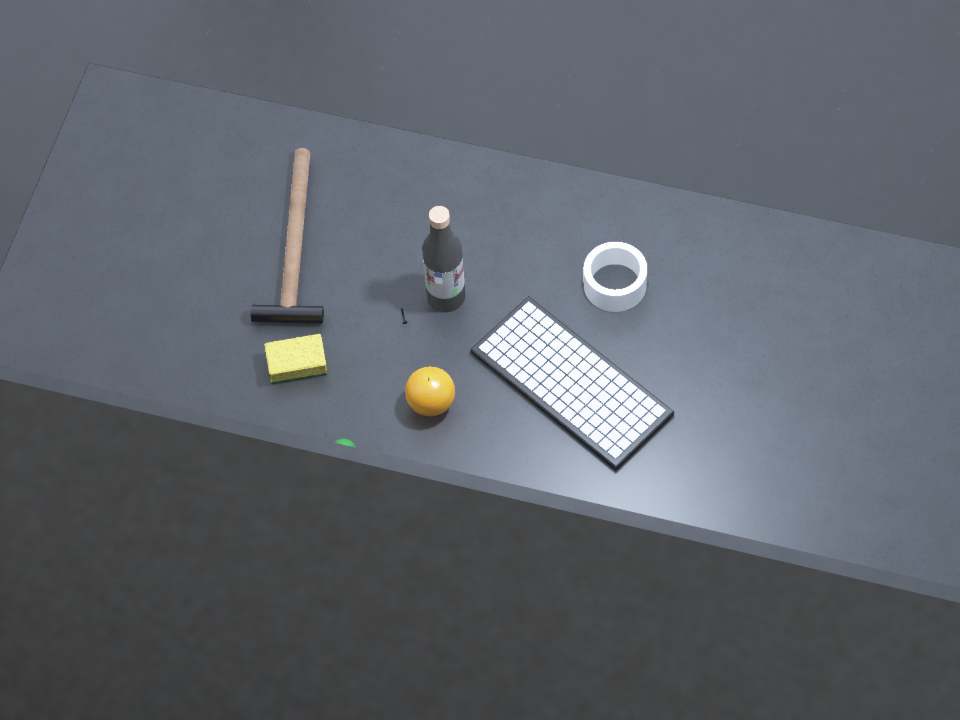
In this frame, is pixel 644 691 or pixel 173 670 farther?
pixel 173 670

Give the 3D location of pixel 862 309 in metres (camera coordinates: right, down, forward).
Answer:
(0.587, -0.078, 4.252)

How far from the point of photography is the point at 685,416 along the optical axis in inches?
164.15

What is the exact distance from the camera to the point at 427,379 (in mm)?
4137

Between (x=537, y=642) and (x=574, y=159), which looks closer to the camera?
(x=537, y=642)

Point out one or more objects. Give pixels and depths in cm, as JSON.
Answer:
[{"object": "sponge", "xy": [295, 359], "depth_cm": 420.4}, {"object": "hammer", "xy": [292, 256], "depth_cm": 430.6}]

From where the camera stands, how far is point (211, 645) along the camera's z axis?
422.2cm

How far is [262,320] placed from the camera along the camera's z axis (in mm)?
4262

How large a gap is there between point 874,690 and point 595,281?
0.852 m

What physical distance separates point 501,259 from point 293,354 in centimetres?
36.7

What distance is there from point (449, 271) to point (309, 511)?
604mm

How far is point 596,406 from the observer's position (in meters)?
4.164

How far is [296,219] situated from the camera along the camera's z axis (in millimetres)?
4340

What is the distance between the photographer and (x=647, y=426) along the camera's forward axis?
4.144 metres

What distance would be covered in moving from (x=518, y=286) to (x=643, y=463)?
1.194 ft

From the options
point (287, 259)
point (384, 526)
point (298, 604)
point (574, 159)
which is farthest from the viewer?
point (574, 159)

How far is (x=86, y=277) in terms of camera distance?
170.44 inches

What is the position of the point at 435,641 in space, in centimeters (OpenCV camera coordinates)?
(-6.4, 40.4, 396.9)
